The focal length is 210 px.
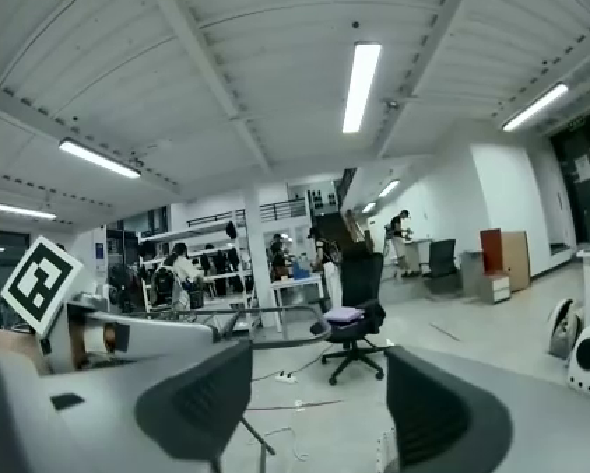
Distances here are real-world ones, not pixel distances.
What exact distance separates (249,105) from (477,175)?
3.41m

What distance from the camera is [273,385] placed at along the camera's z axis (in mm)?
1628

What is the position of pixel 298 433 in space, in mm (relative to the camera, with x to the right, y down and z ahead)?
(-11, 1209, 1009)

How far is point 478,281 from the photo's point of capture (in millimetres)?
2320

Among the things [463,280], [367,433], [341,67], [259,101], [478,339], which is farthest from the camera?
[463,280]

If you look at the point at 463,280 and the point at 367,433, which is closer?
the point at 367,433

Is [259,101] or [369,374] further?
[259,101]

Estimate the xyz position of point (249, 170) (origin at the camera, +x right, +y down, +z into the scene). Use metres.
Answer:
(-0.861, -1.239, 3.845)

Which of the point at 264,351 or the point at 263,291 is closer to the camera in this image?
the point at 264,351

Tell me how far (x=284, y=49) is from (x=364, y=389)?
114.06 inches

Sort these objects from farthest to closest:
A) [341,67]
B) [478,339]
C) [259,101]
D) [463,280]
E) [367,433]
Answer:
[463,280]
[259,101]
[341,67]
[478,339]
[367,433]

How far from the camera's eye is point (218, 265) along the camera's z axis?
3.19 meters

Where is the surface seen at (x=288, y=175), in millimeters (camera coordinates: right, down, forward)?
(-125, -1109, 3768)

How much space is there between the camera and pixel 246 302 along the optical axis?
121.85 inches

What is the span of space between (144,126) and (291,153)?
2242 millimetres

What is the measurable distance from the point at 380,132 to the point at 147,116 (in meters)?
3.27

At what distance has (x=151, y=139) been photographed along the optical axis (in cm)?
242.2

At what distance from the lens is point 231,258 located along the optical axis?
10.308 ft

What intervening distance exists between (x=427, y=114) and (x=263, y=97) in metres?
2.37

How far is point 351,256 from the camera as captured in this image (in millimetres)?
1977

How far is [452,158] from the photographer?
3019mm

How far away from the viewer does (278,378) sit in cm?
169.9

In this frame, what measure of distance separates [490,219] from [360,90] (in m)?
2.71
